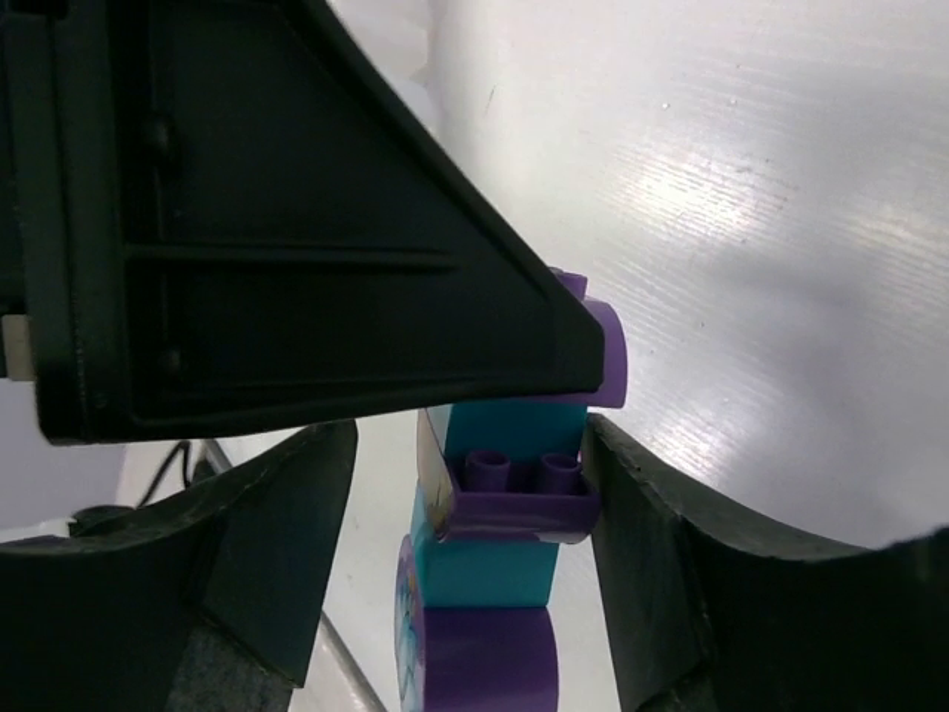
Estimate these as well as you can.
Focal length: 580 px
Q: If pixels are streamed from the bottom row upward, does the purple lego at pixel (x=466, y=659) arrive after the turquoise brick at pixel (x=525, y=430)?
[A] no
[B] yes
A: [A] no
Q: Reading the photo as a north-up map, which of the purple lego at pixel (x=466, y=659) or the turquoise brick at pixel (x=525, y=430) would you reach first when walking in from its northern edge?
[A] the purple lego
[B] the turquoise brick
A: [B] the turquoise brick
